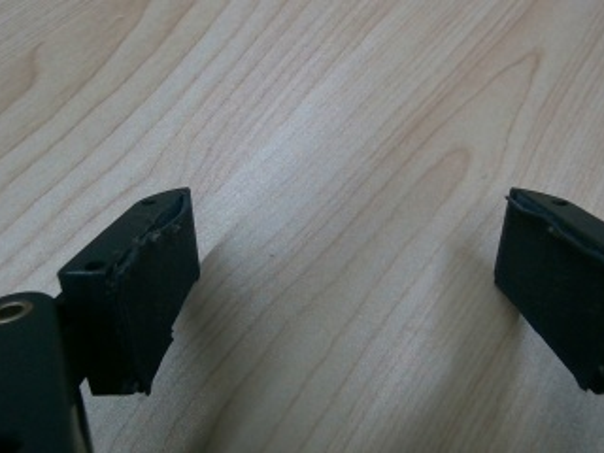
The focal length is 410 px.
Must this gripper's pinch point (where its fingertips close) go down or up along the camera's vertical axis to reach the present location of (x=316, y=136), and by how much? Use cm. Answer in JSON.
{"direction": "up", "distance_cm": 2.2}

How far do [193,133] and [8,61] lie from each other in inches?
2.76

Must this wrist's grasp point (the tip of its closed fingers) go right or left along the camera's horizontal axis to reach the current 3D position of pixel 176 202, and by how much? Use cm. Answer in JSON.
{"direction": "left", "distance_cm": 3.5}

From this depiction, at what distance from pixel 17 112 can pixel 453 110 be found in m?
0.133

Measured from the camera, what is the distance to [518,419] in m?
0.087

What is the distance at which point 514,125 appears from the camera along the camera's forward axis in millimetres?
120

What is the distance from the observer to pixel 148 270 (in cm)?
7.2

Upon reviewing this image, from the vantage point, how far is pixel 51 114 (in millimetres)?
127

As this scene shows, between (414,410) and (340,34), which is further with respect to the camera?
(340,34)

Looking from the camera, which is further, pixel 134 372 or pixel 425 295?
pixel 425 295

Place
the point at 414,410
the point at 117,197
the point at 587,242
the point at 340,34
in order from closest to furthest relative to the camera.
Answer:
the point at 587,242
the point at 414,410
the point at 117,197
the point at 340,34

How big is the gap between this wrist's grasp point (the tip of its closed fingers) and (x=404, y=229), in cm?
1.9

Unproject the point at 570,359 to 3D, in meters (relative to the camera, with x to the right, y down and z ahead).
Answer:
(0.049, 0.024, 0.072)

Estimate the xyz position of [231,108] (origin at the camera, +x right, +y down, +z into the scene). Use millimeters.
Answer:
(-21, -36, 126)

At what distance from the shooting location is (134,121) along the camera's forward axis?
12.5 cm

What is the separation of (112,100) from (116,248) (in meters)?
0.079

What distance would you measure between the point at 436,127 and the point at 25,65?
132 mm

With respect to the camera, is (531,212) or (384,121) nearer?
(531,212)

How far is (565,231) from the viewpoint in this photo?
0.071 meters

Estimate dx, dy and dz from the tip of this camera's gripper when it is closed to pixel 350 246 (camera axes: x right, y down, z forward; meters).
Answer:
(0.003, 0.010, -0.002)

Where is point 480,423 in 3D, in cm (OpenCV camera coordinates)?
(3.9, 4.3, 8.7)

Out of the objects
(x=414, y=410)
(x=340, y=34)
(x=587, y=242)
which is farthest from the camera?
(x=340, y=34)

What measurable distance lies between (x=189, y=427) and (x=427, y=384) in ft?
0.174

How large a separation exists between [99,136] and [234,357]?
77 millimetres

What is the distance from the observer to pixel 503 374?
91mm

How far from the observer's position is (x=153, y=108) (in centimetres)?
12.6

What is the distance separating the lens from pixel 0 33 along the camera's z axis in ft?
0.466
